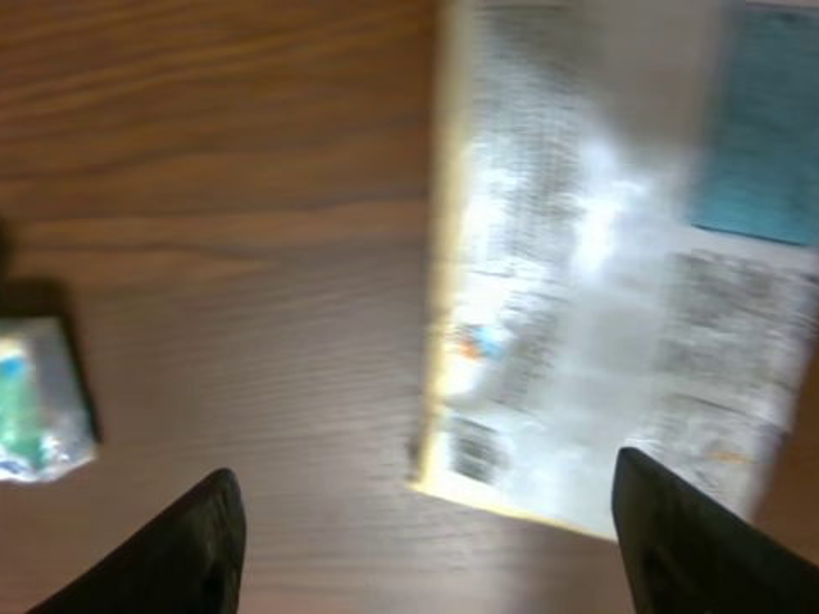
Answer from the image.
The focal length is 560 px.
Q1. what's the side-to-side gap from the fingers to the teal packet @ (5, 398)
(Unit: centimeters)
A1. 17 to the left

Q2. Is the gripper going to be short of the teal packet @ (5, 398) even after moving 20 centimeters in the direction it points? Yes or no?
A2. No

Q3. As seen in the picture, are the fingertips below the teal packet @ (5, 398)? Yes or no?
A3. Yes

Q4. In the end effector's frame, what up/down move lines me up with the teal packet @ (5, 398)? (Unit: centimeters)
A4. 6 down

